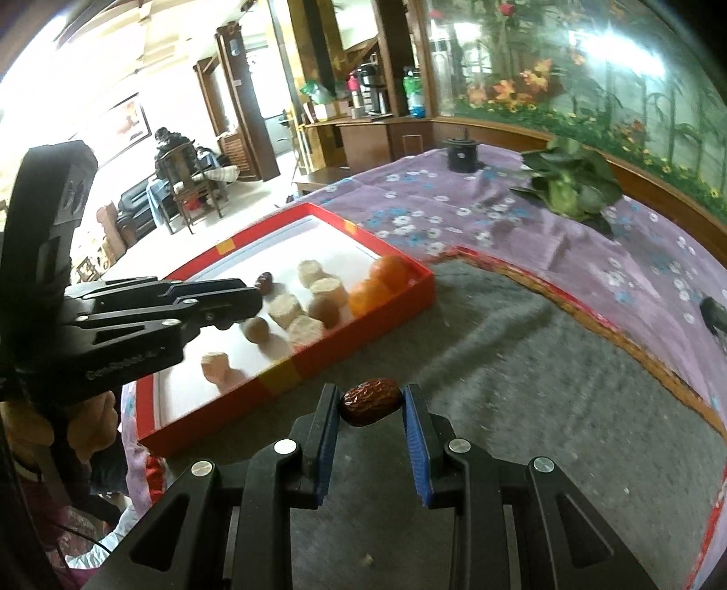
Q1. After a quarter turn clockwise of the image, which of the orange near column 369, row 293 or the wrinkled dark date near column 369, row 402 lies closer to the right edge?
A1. the orange

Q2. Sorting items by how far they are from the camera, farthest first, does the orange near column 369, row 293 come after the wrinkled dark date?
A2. no

